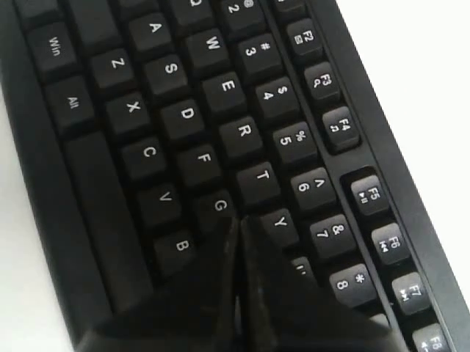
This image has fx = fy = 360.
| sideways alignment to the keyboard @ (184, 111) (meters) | left by 0.020 |
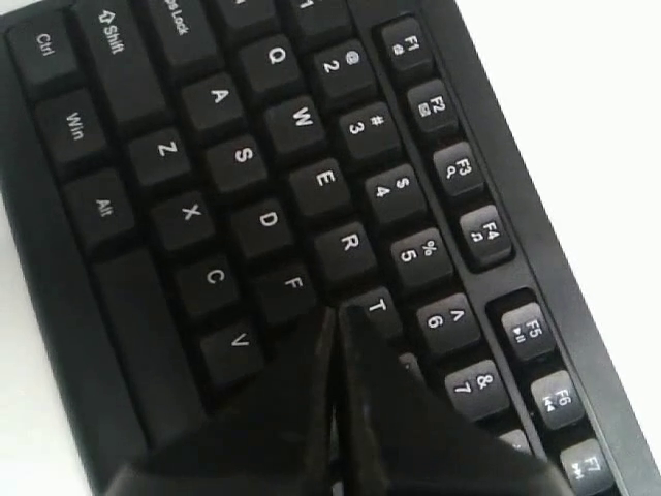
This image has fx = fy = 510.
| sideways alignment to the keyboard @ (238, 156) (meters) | left by 0.026 |
